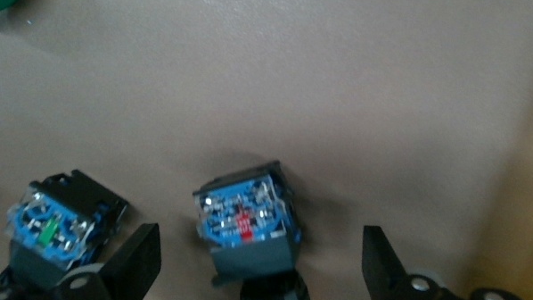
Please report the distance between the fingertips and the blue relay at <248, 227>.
Roughly 1.3 in
